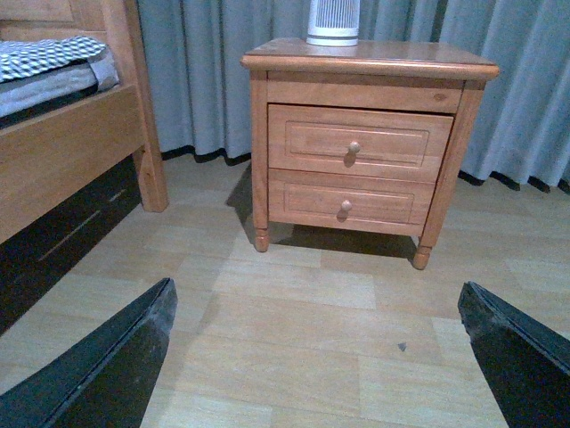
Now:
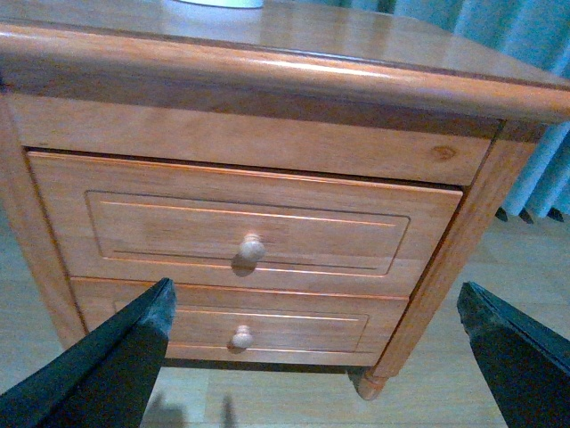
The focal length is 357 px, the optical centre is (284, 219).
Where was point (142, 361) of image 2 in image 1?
on the gripper
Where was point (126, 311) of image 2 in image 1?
on the gripper
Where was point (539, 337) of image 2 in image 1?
on the gripper
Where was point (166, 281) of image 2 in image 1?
on the gripper
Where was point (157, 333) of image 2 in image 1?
on the gripper
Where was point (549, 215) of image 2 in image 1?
out of view
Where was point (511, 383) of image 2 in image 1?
on the gripper
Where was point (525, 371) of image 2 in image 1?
on the gripper
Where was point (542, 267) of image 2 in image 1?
out of view
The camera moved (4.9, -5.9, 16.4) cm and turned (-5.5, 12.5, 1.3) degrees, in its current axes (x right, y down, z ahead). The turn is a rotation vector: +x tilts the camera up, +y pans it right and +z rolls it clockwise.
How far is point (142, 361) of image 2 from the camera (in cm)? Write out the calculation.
In image 1: it moves with the camera, so can't triangulate
Depth ≈ 8.3 cm
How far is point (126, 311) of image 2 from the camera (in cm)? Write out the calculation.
In image 1: it moves with the camera, so can't triangulate
Depth ≈ 8.3 cm
